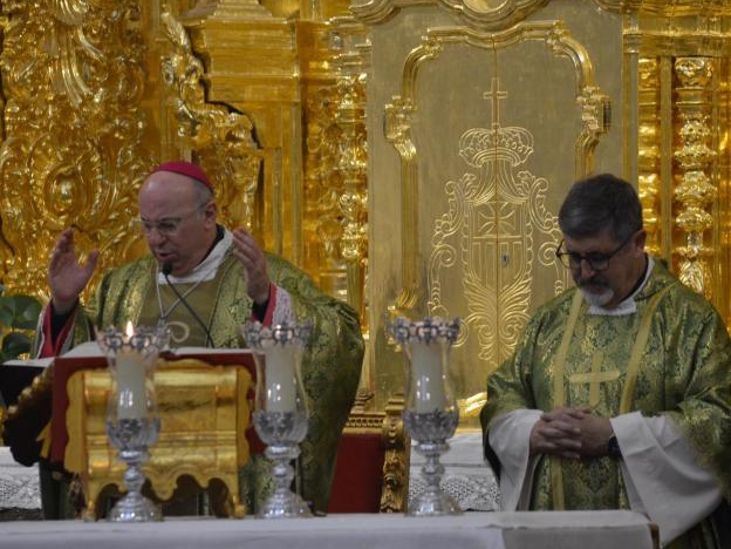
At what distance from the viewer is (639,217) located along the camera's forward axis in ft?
41.7

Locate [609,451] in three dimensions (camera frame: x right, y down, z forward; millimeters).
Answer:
(683, 493, 12512)

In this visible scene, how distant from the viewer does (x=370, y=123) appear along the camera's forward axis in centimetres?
1776

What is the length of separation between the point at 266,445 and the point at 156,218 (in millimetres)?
2381

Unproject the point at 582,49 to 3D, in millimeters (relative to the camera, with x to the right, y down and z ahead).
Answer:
(821, -848, 16902)

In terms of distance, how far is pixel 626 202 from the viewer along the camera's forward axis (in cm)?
1265

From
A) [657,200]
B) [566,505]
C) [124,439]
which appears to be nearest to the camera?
[124,439]

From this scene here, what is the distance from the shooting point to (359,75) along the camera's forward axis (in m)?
18.2

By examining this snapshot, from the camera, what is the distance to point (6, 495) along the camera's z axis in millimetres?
17485

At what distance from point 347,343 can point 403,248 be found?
369 cm

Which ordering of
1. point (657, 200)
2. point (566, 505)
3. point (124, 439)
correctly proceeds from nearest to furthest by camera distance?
point (124, 439) < point (566, 505) < point (657, 200)

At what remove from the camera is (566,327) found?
13179mm

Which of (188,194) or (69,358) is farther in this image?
(188,194)

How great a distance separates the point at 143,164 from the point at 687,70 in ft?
11.7

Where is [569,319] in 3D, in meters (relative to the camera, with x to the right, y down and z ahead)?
(0.60, 0.13, 13.19)

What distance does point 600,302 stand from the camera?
42.4 feet

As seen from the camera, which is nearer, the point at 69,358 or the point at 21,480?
the point at 69,358

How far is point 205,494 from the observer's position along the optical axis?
42.2 feet

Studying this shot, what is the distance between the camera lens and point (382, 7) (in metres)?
17.6

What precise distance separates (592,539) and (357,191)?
25.3 feet

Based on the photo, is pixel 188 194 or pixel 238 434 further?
pixel 188 194

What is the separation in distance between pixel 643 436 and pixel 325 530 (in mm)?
2070

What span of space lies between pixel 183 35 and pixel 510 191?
91.9 inches
